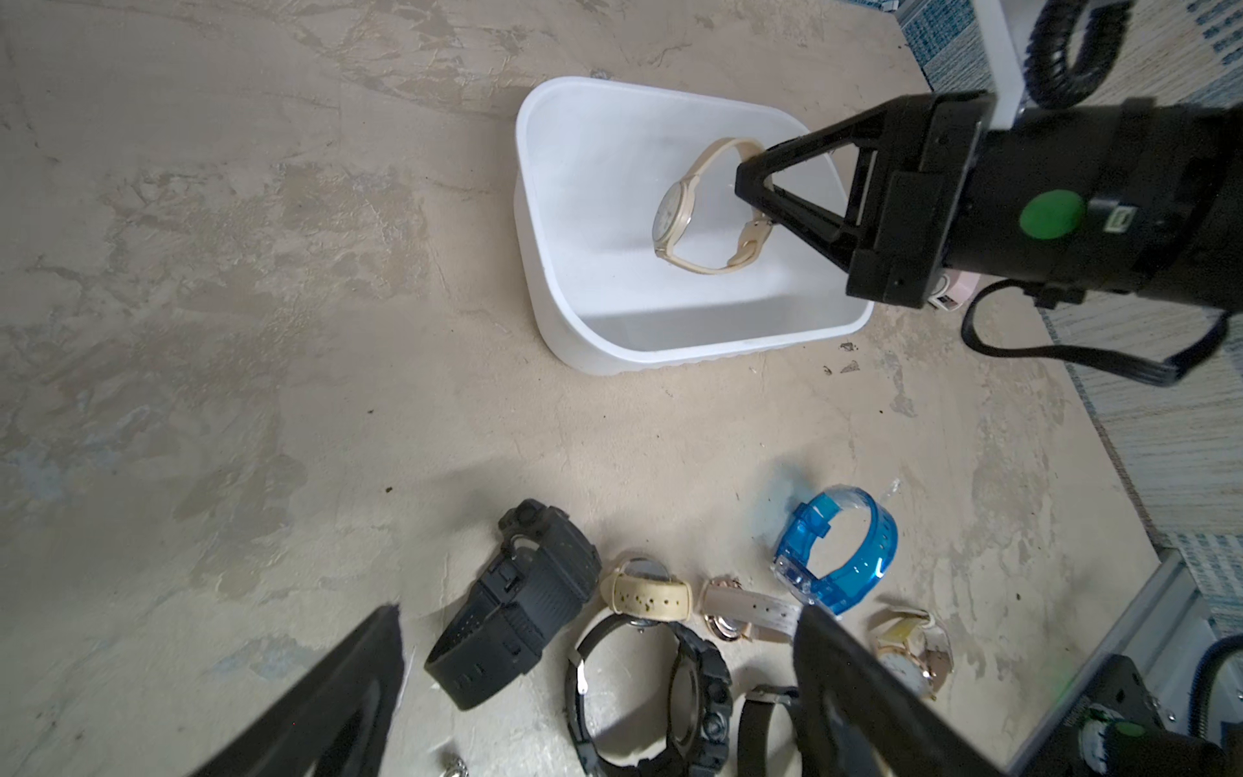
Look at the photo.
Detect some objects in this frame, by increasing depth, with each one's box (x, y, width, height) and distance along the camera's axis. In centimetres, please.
- black wristwatch: [737, 685, 143, 92], 7.7 cm
- black wristwatch: [425, 499, 176, 211], 16.8 cm
- black wristwatch: [565, 614, 167, 163], 19.0 cm
- white strap wristwatch: [699, 578, 104, 64], 22.7 cm
- blue wristwatch: [772, 486, 126, 129], 24.2 cm
- white plastic bin: [515, 77, 357, 298], 30.0 cm

